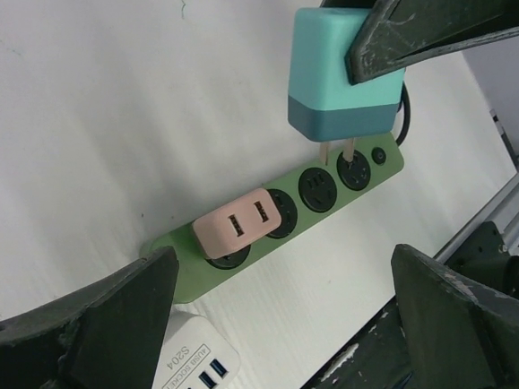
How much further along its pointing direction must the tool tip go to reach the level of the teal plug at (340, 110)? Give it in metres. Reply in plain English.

In the gripper's forward direction, the gap from the tips to the teal plug at (340, 110) measures 0.037 m.

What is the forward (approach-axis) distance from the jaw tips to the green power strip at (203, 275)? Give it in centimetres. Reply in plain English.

In the gripper's forward direction, the gap from the tips to the green power strip at (203, 275) measures 4.2 cm.

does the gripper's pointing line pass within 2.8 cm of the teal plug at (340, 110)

No

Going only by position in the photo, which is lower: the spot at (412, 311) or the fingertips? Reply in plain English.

In the photo, the spot at (412, 311) appears lower than the fingertips.

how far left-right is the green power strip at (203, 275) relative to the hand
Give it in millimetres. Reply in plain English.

The left/right gap between the gripper fingers and the green power strip at (203, 275) measures 53 mm left.

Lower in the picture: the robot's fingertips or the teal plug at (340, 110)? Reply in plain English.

In the picture, the robot's fingertips appear lower than the teal plug at (340, 110).

